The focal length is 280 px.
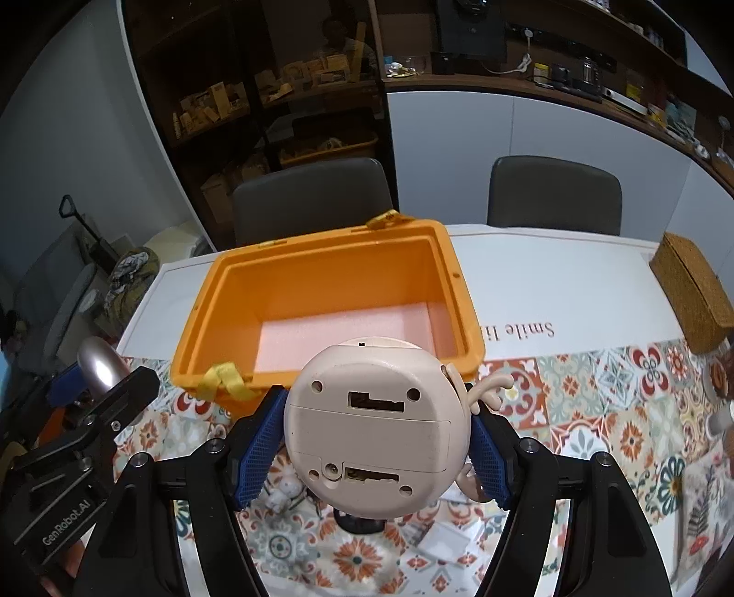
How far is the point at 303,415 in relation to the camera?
0.304ft

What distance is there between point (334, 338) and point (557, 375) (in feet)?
1.042

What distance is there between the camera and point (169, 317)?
497mm

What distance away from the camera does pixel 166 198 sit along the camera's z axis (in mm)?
1211

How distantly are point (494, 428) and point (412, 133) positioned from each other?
2.834 feet

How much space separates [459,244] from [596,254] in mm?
311

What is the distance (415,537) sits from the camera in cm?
23.5

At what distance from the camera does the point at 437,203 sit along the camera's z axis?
912 mm

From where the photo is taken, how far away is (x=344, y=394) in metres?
0.091

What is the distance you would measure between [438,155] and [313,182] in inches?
17.63

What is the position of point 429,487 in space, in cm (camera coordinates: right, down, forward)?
(1.9, 5.6, 7.9)

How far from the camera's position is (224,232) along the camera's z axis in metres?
1.143

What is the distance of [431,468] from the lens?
0.080 m

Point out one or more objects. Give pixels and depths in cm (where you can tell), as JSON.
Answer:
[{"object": "wicker box", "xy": [692, 289]}, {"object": "pink foam floor", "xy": [344, 335]}, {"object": "silver case", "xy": [98, 362]}, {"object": "round cream toy clock", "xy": [376, 427], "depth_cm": 8.6}, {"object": "orange box", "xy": [458, 285], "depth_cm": 24.8}]

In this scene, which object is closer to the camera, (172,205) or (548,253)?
(548,253)

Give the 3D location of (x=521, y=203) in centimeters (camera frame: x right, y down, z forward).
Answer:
(30.9, -23.2, 49.1)

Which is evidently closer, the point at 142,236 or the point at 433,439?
the point at 433,439

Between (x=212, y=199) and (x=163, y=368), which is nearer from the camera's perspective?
(x=163, y=368)
